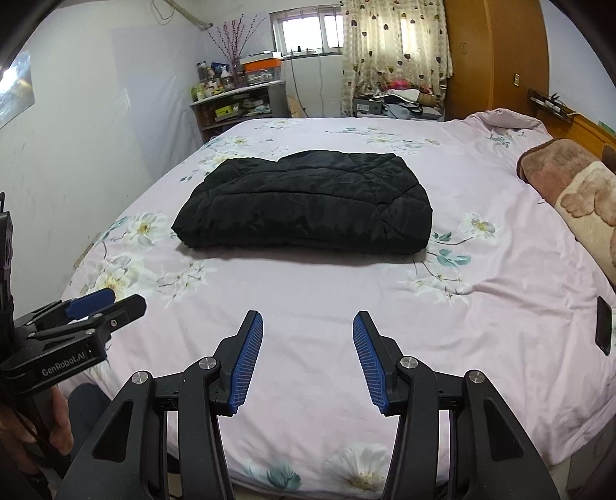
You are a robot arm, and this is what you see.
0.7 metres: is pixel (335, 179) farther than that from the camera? no
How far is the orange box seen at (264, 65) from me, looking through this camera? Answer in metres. around 1.455 metres
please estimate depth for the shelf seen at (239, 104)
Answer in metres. around 1.616 metres
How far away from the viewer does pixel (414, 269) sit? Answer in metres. around 0.378 metres
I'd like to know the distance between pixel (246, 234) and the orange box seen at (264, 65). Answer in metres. around 1.889 metres
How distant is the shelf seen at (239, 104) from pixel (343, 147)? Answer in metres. around 1.401 metres
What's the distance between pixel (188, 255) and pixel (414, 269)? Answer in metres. around 0.436 metres
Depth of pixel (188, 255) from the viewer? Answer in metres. around 0.450 metres
